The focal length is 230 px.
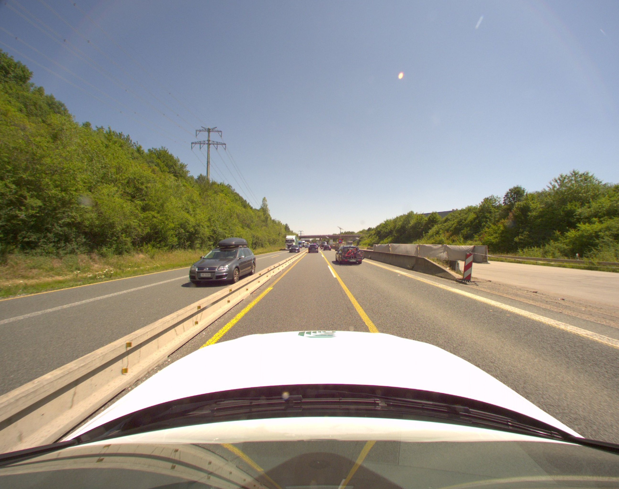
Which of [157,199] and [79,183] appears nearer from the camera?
[79,183]

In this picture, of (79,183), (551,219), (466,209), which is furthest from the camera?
(466,209)

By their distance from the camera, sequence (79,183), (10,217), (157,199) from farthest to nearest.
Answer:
1. (157,199)
2. (79,183)
3. (10,217)

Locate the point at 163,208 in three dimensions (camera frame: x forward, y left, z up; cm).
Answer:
(1964, 1271, 289)

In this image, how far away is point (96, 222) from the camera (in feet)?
44.4

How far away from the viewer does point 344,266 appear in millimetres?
15819

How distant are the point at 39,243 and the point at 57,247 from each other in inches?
27.7

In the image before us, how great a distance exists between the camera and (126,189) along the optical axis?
1943 cm

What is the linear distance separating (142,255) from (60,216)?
568 cm

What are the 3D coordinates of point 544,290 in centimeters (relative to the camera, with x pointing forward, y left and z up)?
(846, -841, -170)

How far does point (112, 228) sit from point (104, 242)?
0.98 m

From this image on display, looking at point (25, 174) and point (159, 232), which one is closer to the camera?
point (25, 174)

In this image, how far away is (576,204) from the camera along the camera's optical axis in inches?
1073

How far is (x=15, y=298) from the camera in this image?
702 cm

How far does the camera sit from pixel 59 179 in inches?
455

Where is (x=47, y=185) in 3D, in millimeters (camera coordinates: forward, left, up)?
(10598, 12169, 2621)

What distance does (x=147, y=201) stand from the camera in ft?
60.1

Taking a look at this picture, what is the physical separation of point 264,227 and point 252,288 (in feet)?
220

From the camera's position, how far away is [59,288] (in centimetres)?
854

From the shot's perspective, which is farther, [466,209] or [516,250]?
[466,209]

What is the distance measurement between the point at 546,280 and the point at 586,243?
19.5 meters

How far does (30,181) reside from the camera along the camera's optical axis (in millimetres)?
10423

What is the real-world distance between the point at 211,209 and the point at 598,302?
38.9 metres
